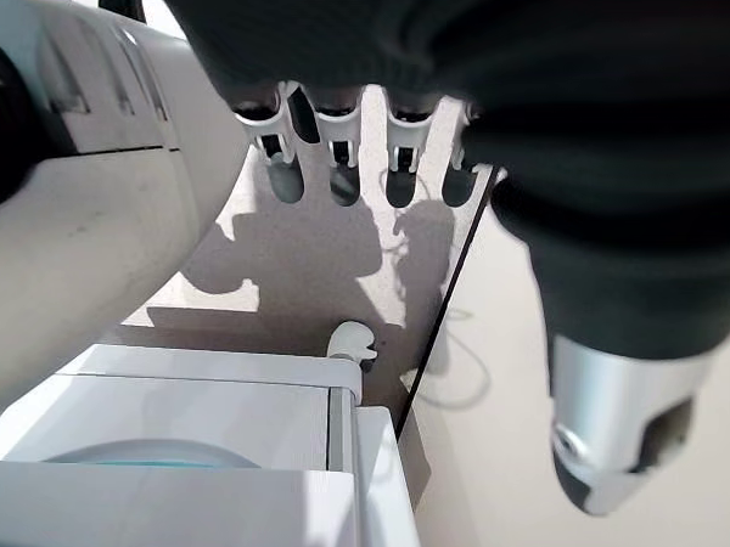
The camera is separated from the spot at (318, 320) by 30.7 in.
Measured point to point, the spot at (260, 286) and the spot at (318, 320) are 5.3 in apart.
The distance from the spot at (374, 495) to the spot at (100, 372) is 19.2 in.
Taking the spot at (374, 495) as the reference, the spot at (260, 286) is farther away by 9.6 in.
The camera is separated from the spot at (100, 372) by 24.0 in.
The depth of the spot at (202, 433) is 20.7 in.
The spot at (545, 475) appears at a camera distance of 17.5 in.
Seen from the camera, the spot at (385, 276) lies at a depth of 29.4 in.
